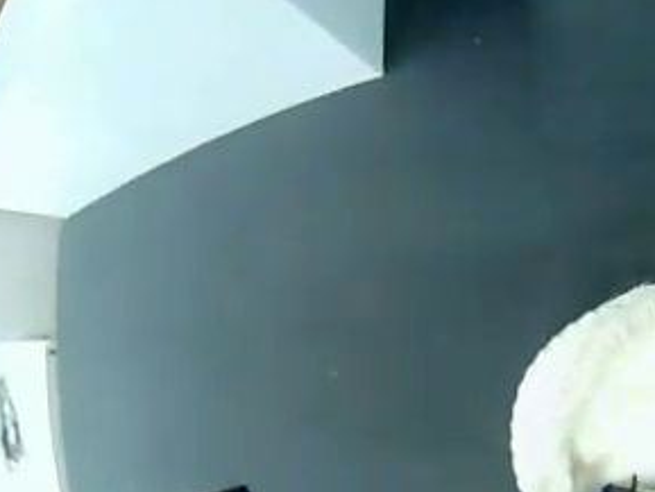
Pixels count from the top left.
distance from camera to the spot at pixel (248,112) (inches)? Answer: 10.5
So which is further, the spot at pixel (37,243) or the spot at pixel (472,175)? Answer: spot at pixel (37,243)
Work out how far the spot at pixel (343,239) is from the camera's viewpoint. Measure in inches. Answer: 9.0
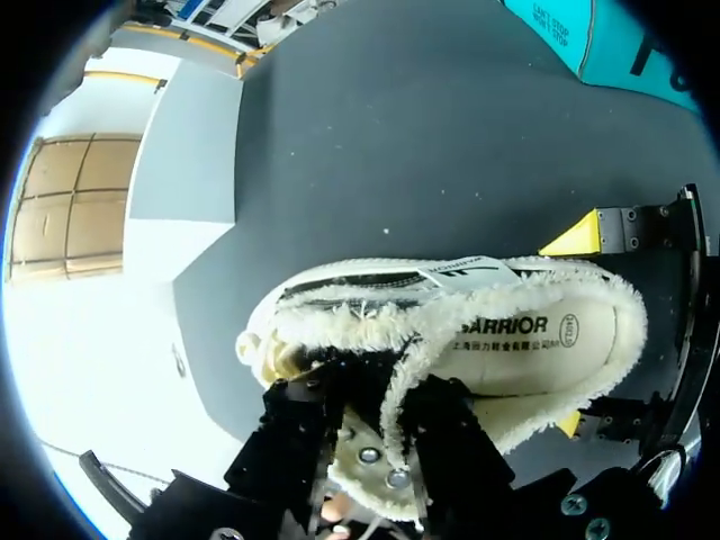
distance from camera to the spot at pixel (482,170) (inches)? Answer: 5.0
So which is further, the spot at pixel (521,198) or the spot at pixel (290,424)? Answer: spot at pixel (521,198)
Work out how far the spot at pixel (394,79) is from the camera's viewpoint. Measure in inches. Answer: 5.8
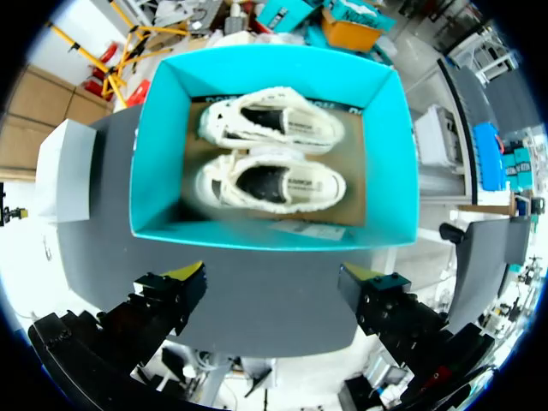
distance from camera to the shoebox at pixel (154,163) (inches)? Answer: 9.5
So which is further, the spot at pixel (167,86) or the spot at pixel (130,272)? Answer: spot at pixel (130,272)
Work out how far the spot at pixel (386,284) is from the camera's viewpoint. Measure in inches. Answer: 2.8
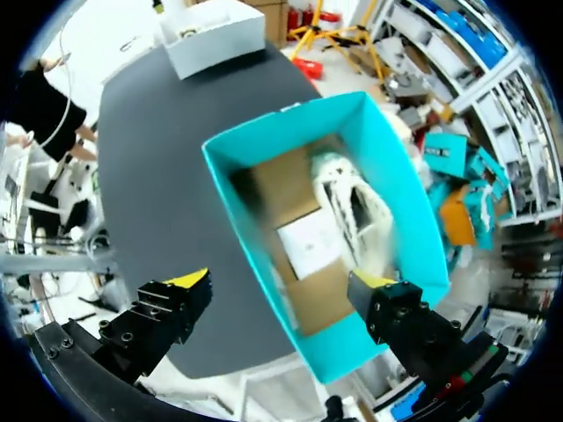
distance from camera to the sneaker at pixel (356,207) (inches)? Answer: 13.4
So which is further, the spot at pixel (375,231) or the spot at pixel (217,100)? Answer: spot at pixel (217,100)
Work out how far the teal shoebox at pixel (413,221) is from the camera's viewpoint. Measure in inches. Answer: 10.9
